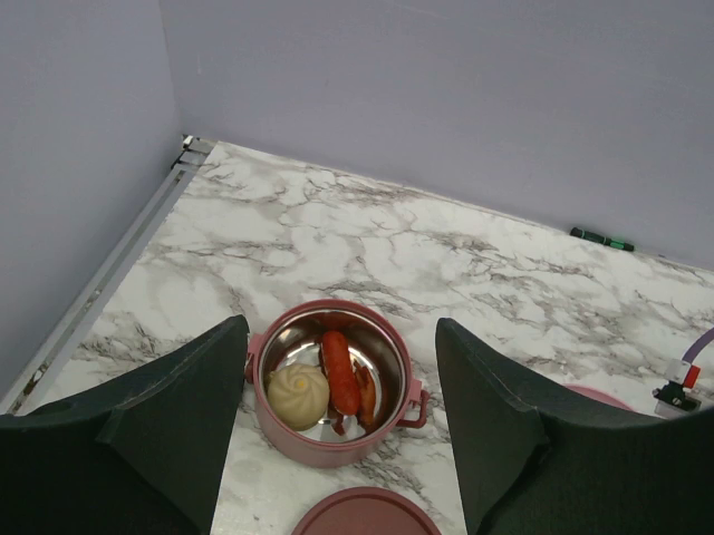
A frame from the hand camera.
To grasp the cream bun near (298, 392), the jaws have to slide left.
To grasp the red sausage near (337, 371), the jaws have to slide left.
From the fingertips, the distance to the maroon disc lid near (363, 516) comes to 0.300 m.
Along the gripper's pointing direction, the red sausage near (337, 371) lies ahead of the fingertips by 0.118 m.
